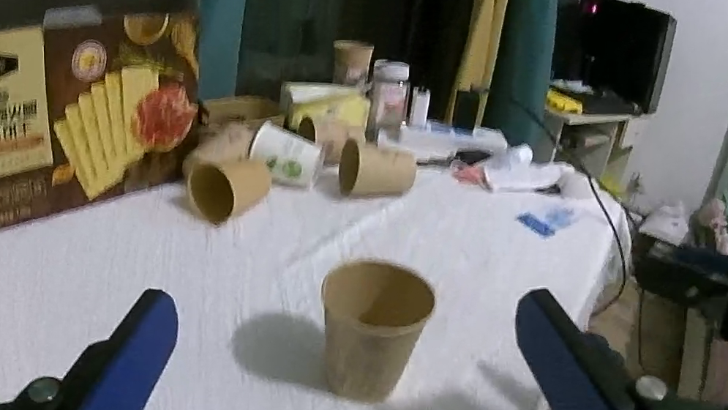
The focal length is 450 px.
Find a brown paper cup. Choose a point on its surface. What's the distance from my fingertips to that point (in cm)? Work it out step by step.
Where the fingertips would meet: at (345, 284), depth ~ 13.1 cm
Brown paper cup: at (380, 304), depth ~ 31.3 cm
Ahead = object depth - fingertip depth = 31.3 - 13.1 = 18.2 cm
Right of the fingertips ~ 2.5 cm
Down from the fingertips ~ 6.5 cm
Straight-line distance = sqrt(ahead**2 + right**2 + down**2) = sqrt(18.2**2 + 2.5**2 + 6.5**2) = 19.5 cm
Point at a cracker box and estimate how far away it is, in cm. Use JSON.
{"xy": [63, 94], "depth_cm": 40.7}
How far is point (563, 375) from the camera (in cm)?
8.3
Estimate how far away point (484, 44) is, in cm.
115.3
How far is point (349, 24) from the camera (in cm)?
141.5
